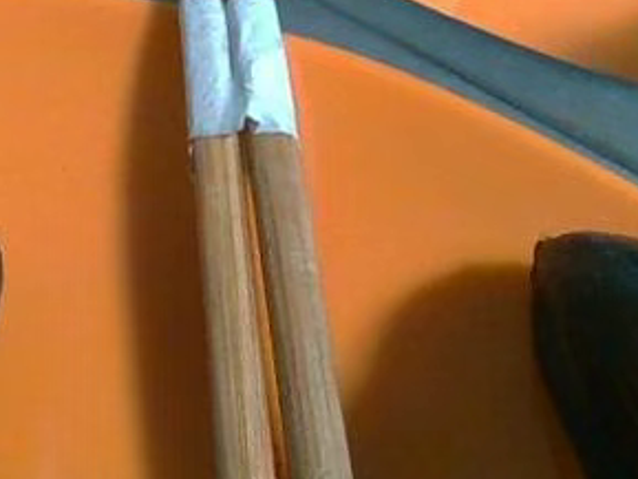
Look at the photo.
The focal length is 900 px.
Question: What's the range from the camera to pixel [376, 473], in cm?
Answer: Roughly 10.1 centimeters from the viewpoint.

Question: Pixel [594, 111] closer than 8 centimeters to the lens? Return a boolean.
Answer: false

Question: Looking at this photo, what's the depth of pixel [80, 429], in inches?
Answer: Estimated at 4.1 inches.

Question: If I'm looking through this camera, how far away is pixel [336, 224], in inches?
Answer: Pixel [336, 224] sits about 4.5 inches away.

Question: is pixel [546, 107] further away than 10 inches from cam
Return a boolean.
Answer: false

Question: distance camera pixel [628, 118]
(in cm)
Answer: Roughly 14.0 centimeters.

